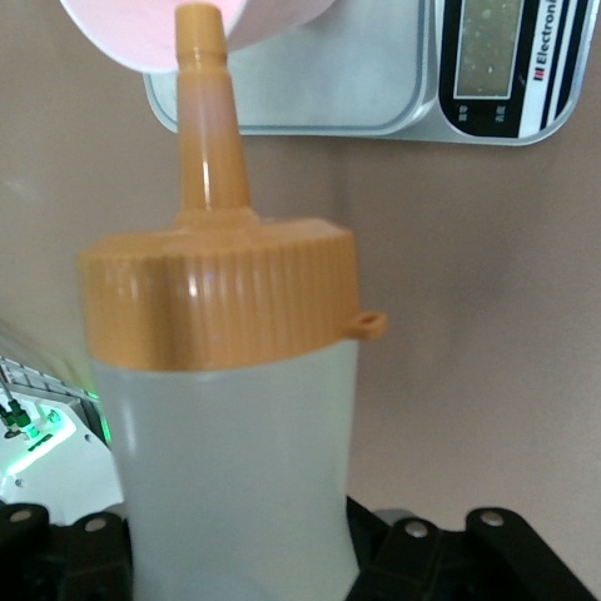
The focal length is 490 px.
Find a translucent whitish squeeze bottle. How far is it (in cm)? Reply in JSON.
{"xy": [226, 322], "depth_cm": 8.3}
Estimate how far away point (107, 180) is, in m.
0.353
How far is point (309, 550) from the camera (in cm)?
10.8
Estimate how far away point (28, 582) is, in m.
0.102
